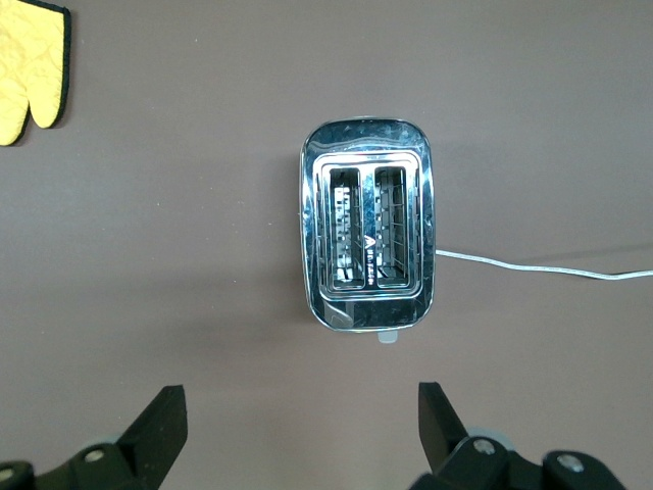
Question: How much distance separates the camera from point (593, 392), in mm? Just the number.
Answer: 658

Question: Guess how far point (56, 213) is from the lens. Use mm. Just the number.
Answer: 632

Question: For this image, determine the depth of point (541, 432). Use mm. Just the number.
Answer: 666

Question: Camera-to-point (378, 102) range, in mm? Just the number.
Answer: 614

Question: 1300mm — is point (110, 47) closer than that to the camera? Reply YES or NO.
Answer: YES

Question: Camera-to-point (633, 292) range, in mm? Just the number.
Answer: 641

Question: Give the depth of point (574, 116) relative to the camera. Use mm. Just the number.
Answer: 614

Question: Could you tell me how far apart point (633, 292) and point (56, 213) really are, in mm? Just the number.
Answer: 947

